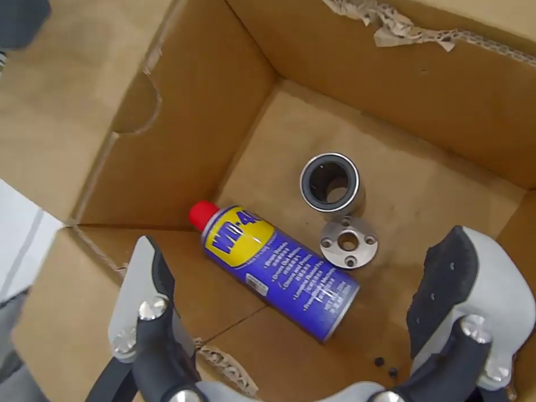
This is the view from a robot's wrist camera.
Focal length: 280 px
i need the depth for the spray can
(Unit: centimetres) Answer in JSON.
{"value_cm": 24.6}
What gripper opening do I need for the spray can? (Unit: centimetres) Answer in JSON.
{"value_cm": 6.0}
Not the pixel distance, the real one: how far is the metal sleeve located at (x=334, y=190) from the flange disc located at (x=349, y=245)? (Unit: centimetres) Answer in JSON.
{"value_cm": 6.0}
